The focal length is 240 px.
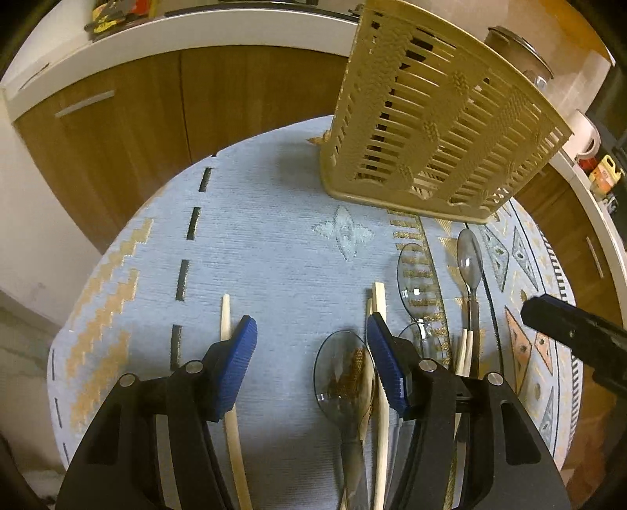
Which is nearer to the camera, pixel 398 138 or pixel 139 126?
pixel 398 138

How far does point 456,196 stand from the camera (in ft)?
0.552

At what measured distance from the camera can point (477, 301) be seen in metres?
0.161

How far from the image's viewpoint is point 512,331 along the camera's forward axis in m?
0.155

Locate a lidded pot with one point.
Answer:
(517,51)

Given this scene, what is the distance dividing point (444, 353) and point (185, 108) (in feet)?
1.361

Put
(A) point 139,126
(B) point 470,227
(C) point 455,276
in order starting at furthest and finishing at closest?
1. (A) point 139,126
2. (B) point 470,227
3. (C) point 455,276

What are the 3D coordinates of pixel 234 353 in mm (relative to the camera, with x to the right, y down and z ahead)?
(-31, 37, 87)

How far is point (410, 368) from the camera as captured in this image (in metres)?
0.076

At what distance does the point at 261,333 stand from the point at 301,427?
5.7 centimetres

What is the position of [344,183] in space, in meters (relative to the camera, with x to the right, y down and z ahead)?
(0.022, -0.056, 0.168)

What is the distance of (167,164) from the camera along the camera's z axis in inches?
13.58

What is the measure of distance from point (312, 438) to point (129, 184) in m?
0.501

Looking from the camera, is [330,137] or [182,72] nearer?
[330,137]

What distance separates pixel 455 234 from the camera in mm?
188

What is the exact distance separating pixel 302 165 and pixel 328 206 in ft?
0.152

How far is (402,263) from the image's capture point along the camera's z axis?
16.2 cm

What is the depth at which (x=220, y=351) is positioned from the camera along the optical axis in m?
0.087
